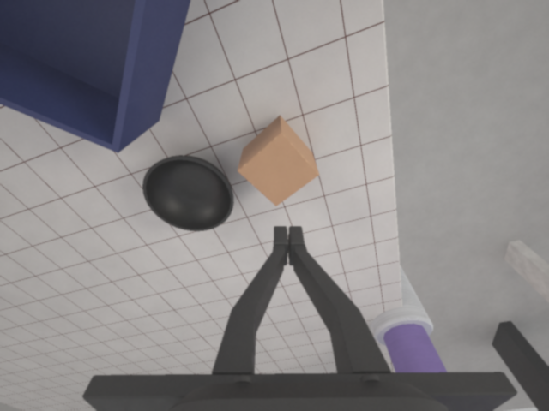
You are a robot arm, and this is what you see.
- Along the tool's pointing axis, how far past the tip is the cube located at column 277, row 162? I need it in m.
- 0.068 metres.
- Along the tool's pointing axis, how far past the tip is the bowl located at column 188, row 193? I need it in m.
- 0.112 metres.
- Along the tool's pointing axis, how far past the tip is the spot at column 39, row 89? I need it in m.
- 0.071 metres.
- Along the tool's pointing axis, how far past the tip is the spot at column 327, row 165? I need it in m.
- 0.114 metres.
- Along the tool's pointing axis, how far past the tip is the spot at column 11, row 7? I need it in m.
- 0.111 metres.
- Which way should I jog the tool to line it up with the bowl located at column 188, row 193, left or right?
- Left.
